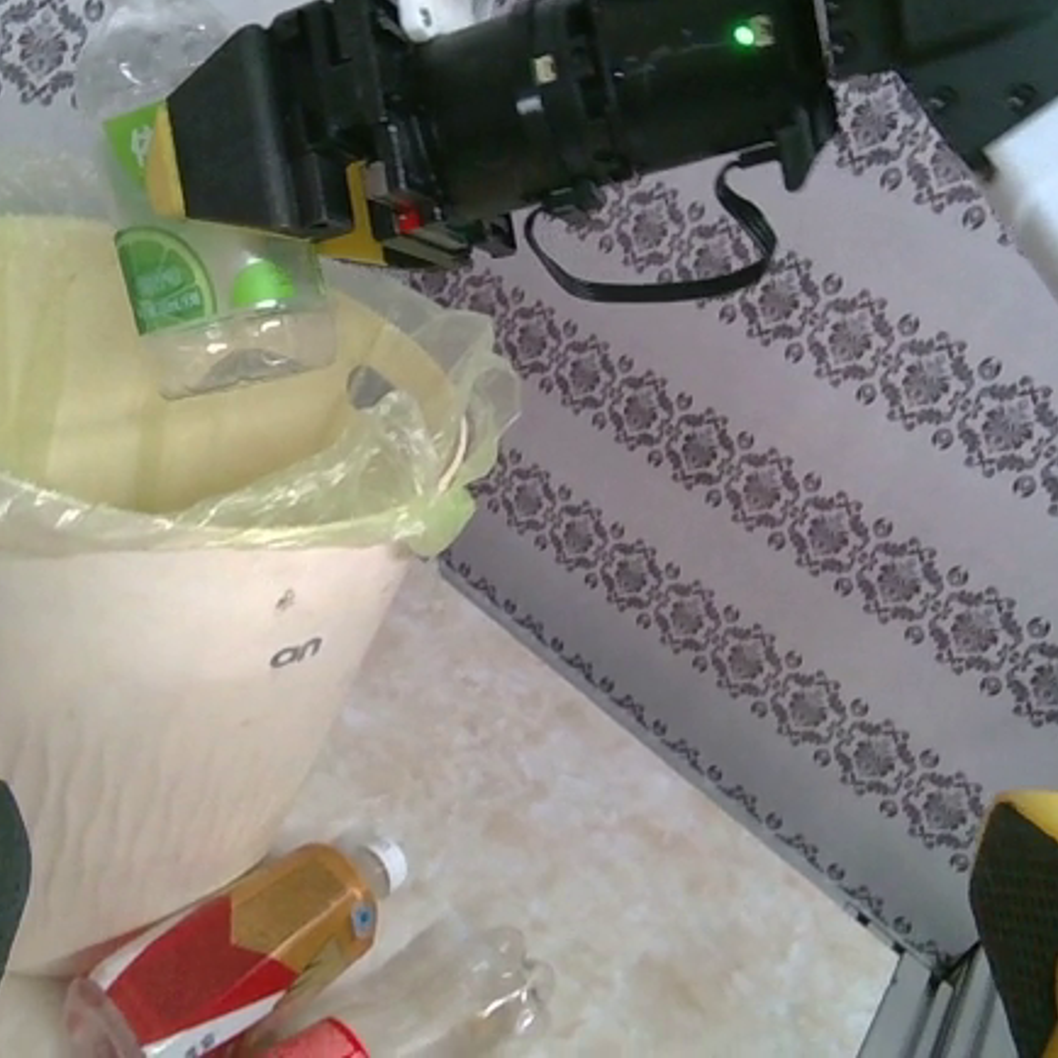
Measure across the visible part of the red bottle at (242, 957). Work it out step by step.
Physical size ≈ 5.9 cm
Opposite edges: (209, 900), (274, 1012)
Size in the image = √((274 − 209)² + (1012 − 900)²) = 129 px
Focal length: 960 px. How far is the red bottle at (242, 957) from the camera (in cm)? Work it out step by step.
Distance from the camera = focal length × physical size ÷ size in the image = 960 × 5.9 ÷ 129 = 43.9 cm
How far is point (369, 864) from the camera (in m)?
0.525
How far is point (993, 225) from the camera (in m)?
0.612
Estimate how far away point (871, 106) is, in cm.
64.1
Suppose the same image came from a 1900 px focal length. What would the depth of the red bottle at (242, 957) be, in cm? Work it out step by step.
Distance from the camera = focal length × physical size ÷ size in the image = 1900 × 5.9 ÷ 129 = 86.9 cm
